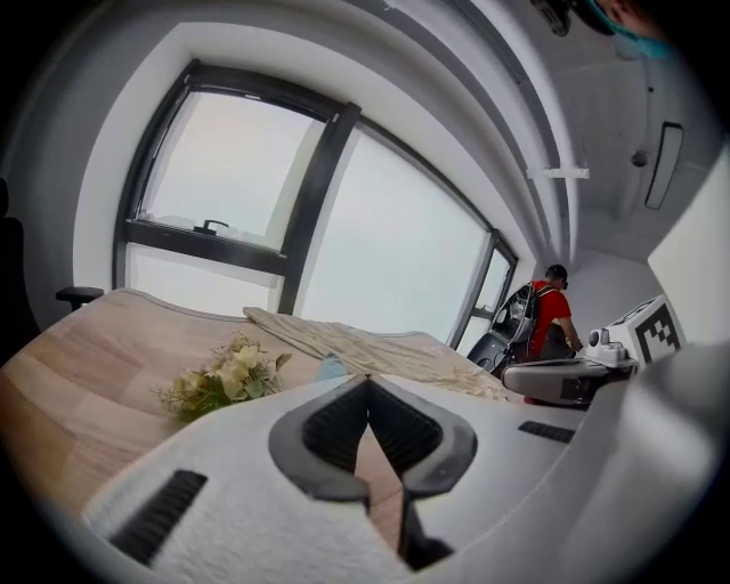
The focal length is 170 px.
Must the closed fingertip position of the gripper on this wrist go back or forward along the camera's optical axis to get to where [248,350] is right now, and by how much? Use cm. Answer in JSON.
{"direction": "forward", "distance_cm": 14.0}

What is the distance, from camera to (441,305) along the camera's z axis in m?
1.491

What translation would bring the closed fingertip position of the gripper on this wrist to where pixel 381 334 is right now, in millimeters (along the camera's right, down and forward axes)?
(65, 133, 602)

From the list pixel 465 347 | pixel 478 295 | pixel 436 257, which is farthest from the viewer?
pixel 465 347

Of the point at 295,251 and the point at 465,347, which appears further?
the point at 465,347

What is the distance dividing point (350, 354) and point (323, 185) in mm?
721

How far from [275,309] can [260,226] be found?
414 mm

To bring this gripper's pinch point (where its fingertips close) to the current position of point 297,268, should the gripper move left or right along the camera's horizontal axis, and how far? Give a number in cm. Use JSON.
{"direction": "left", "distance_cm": 32.1}

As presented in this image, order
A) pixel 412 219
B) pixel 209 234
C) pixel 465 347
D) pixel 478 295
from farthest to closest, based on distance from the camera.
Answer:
pixel 465 347 > pixel 478 295 > pixel 412 219 > pixel 209 234

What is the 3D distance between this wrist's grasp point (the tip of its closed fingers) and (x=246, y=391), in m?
0.248

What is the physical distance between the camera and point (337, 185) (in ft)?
2.686

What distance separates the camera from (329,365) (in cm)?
31.9

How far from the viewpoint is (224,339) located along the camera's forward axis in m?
0.351

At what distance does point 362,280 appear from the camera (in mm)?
1048

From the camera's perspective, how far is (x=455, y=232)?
51.83 inches

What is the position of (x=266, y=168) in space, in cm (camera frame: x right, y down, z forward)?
(-46.7, -58.5, 65.5)

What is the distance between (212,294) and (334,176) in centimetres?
85.7

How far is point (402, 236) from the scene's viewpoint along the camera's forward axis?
42.92 inches

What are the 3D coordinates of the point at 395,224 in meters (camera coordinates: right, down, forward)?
(0.195, -0.422, 1.042)

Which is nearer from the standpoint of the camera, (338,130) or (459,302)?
(338,130)

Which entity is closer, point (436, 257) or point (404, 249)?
point (404, 249)

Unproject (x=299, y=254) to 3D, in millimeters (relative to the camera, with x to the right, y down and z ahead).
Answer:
(-299, -165, 758)

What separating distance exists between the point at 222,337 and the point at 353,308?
0.775 meters

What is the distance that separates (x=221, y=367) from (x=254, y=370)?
0.062 meters

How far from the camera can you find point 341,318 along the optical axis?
3.489 feet

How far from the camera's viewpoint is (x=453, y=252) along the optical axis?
4.501 ft

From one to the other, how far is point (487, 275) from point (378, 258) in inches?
57.83
